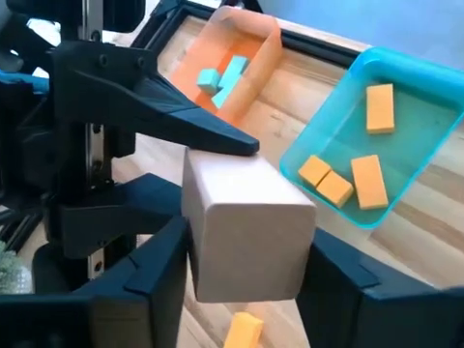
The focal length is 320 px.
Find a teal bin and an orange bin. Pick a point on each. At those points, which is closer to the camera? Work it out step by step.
Teal bin: pixel (422, 126), depth ≈ 37.2 cm
Orange bin: pixel (256, 85), depth ≈ 48.9 cm
Depths: 37.2 < 48.9
Closer to the camera: teal bin
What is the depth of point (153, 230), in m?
0.146
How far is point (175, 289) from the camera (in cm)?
8.2
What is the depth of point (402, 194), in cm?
36.2
